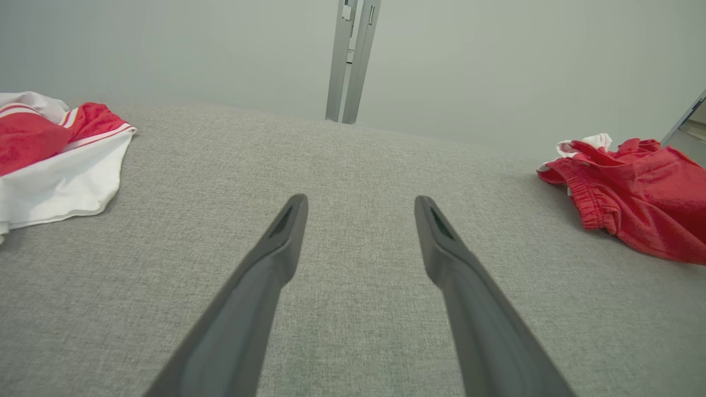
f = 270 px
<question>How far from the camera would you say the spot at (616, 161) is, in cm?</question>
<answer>25.5 cm</answer>
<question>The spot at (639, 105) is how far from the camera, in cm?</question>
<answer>71.1 cm</answer>
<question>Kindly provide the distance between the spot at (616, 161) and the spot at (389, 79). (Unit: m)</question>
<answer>0.482 m</answer>
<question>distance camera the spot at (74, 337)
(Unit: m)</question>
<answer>0.131 m</answer>
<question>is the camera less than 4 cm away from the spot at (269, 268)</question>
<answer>no</answer>
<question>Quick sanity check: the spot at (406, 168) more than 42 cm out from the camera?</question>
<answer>no</answer>
